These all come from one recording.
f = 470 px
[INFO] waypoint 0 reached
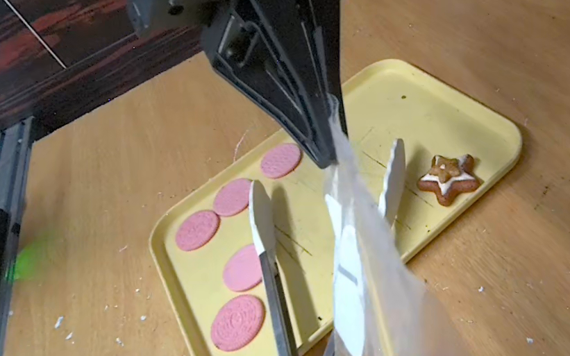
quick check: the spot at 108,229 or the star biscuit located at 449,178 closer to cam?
star biscuit located at 449,178

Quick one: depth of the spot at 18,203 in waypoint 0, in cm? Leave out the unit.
65.5

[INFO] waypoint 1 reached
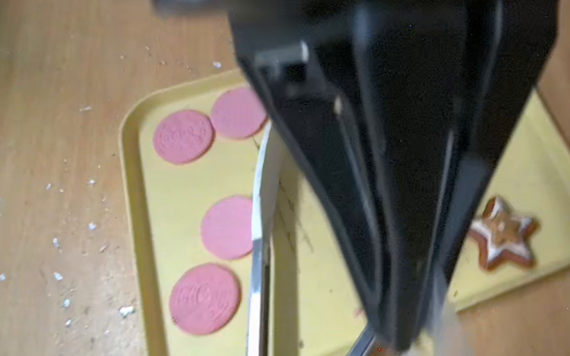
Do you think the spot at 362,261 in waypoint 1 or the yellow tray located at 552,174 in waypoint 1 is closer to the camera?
spot at 362,261 in waypoint 1

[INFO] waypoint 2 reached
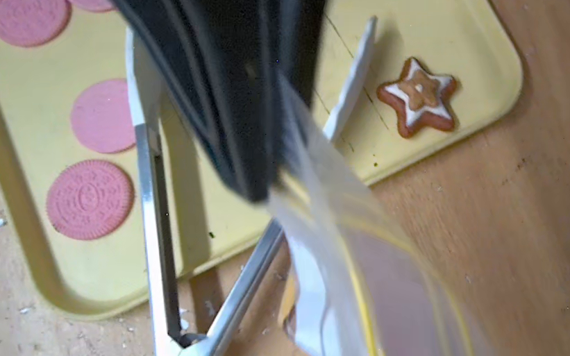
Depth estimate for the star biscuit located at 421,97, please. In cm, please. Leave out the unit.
27.9

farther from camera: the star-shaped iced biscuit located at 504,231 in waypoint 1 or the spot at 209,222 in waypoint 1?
spot at 209,222 in waypoint 1

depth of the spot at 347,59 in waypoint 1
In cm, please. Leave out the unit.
7.7

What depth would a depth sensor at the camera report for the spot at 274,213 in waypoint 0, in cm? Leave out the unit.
44.4

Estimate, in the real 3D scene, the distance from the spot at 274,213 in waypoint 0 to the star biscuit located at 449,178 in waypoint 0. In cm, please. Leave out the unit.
16.5

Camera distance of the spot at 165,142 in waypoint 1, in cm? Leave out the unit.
37.8

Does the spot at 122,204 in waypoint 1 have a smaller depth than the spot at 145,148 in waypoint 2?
no

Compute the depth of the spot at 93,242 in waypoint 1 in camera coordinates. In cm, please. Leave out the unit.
35.8

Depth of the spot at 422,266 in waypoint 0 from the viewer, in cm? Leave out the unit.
33.6

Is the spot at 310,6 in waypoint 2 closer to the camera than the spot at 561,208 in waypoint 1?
yes

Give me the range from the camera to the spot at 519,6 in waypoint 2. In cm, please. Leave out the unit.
30.4

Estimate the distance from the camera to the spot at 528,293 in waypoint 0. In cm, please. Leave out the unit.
28.3

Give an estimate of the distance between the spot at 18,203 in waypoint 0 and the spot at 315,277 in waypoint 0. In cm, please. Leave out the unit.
43.9

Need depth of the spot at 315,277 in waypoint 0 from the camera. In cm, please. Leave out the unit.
37.5

